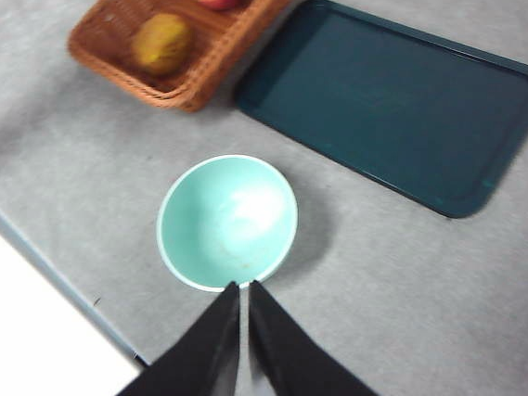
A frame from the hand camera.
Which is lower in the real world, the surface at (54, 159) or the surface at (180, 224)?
the surface at (54, 159)
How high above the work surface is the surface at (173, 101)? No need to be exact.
0.06 m
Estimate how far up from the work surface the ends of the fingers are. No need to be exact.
0.25 m
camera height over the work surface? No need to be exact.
0.37 m
